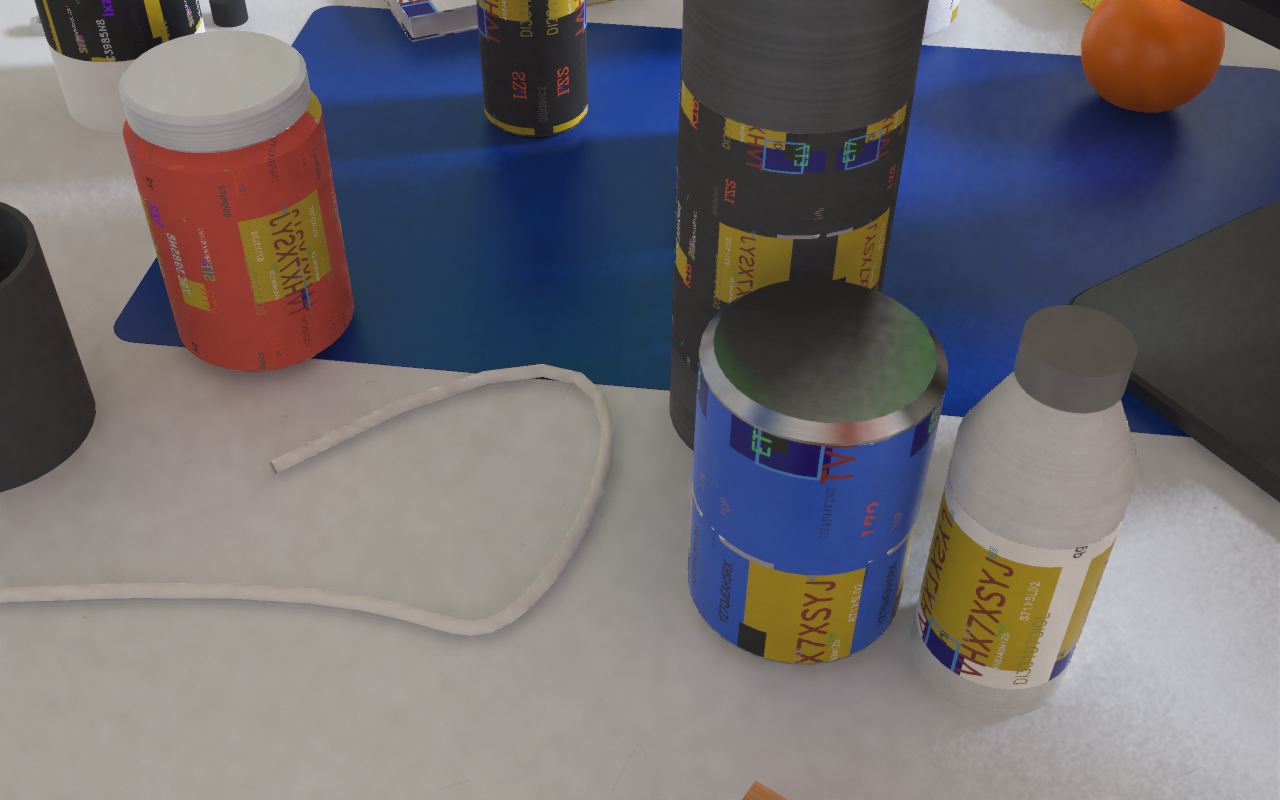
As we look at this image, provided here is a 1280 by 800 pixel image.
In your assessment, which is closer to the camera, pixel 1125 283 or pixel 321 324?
pixel 321 324

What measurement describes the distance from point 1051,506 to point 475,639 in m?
0.196

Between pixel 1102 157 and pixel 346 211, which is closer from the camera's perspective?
pixel 346 211

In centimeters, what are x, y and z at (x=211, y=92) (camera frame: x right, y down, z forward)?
(-15.3, -11.0, 49.1)

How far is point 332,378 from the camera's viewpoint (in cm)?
55.9

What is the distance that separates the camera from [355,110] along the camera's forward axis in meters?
0.712

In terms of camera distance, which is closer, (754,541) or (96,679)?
(754,541)

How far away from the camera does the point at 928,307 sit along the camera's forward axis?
1.956 feet

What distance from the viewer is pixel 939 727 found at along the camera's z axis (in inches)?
17.27

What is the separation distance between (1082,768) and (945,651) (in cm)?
5.5

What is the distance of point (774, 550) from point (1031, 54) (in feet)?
1.497

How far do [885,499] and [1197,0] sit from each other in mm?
287

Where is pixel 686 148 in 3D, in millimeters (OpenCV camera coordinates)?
(15, -83, 451)

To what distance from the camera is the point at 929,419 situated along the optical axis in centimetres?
39.5

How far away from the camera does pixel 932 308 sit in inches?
23.45

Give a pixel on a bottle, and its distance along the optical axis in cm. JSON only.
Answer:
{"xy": [1028, 517], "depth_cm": 38.0}

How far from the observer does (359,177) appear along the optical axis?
2.185ft

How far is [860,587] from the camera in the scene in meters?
0.429
